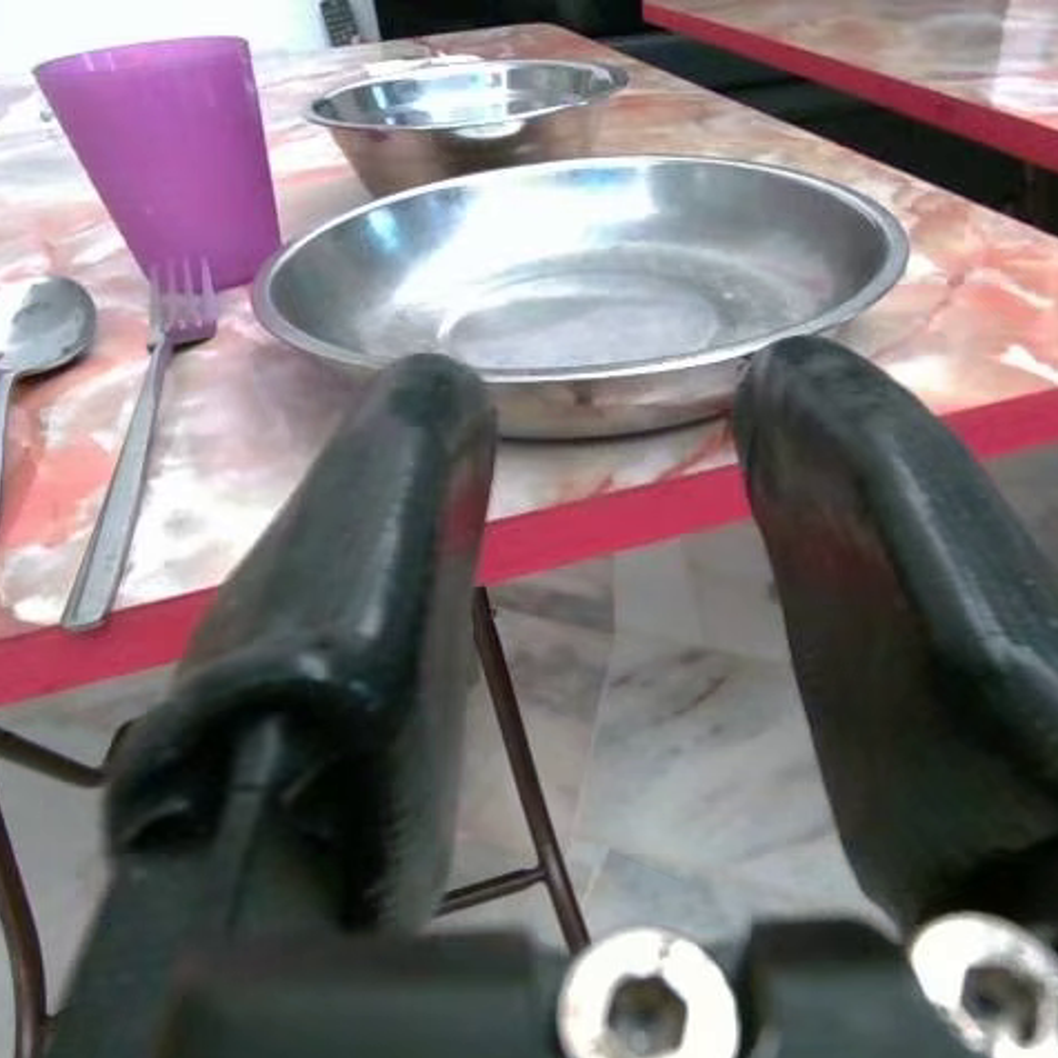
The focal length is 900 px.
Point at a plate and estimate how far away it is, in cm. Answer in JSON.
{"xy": [585, 278], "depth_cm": 30.8}
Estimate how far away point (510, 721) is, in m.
0.803
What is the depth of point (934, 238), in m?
0.340
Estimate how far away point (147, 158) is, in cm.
30.6
